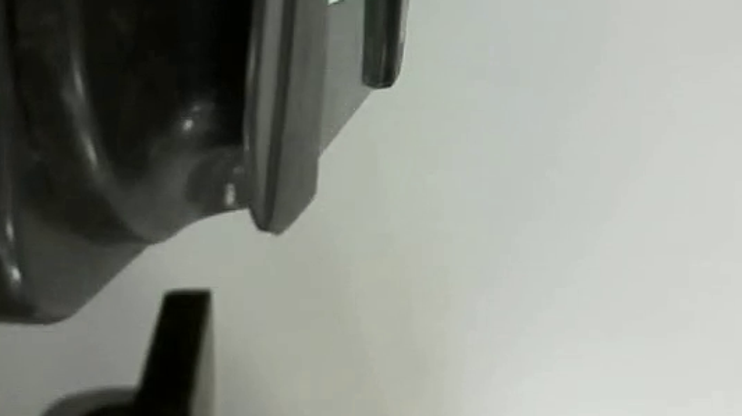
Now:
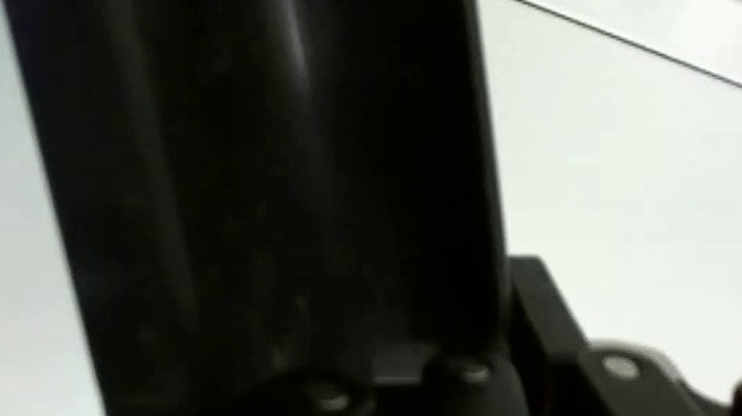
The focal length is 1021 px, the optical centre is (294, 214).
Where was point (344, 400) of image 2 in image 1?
on the gripper
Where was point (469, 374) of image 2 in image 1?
on the gripper
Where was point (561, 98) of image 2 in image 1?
out of view
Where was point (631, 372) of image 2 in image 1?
on the gripper
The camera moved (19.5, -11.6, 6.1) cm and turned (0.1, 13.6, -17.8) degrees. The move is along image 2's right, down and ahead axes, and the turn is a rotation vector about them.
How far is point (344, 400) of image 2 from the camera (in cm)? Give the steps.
In image 1: it moves with the camera, so can't triangulate
Depth by eye ~ 12.0 cm
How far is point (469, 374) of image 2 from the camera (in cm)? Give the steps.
In image 1: it moves with the camera, so can't triangulate
Depth by eye ~ 12.7 cm
